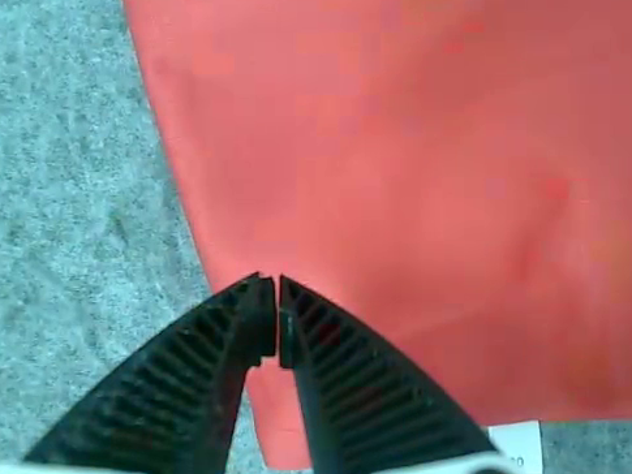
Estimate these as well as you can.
ok so the red shirt at (450, 168) and the small white tag at (515, 444), which one is further away from the camera in this shot
Answer in JSON.

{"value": "small white tag"}

What distance separates the point at (59, 254) from the camera in mm? A rough figure will do. Answer in JSON.

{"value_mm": 192}

So how far is the point at (211, 395) from the small white tag at (515, 444) in mm? A rough figure will do. Answer in JSON.

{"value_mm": 143}

Compute the depth of the point at (387, 391) in camera coordinates. I need it in mm. A rough figure will do. Answer in JSON.

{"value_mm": 98}

Identify the one closer to the camera: the point at (353, 253) or the point at (305, 326). Answer in JSON.

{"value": "point at (305, 326)"}

How far off is the point at (420, 293) from whoever took this picture in mm? A rough figure will do. Answer in JSON.

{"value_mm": 185}

